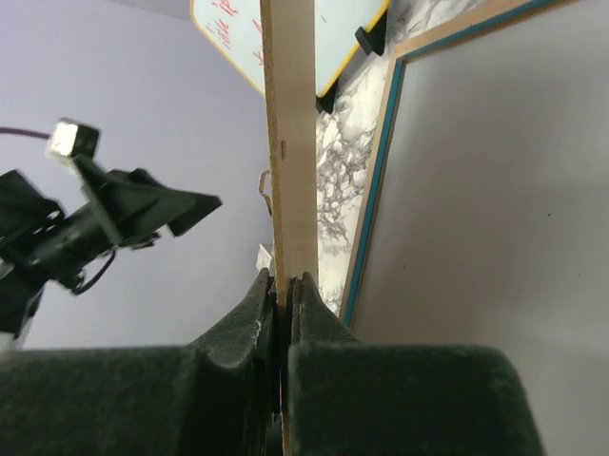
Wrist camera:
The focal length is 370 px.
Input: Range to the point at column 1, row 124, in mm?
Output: Looks like 710 mm.
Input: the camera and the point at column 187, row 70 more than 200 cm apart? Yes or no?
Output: no
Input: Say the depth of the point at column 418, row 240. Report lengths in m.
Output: The depth is 0.351 m.
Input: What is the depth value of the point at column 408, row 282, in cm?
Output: 35.7 cm, roughly.
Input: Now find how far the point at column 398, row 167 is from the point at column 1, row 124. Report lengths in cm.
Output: ~76.8 cm
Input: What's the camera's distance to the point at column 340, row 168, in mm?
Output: Roughly 541 mm from the viewpoint.
